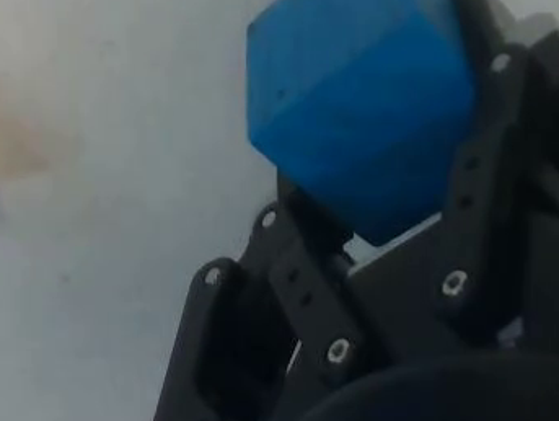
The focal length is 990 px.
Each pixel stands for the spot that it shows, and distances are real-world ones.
<question>How far are pixel (69,217) and pixel (230,178) from each other? Tell me briefly.</question>
<answer>Close to 78 mm.</answer>
<question>Guess how far pixel (51,216) is from the lens. Tell me briefly.</question>
<answer>449 mm, roughly.</answer>
<question>At what distance from the camera does pixel (44,132) appear? Tell me briefly.</question>
<answer>Maybe 416 mm.</answer>
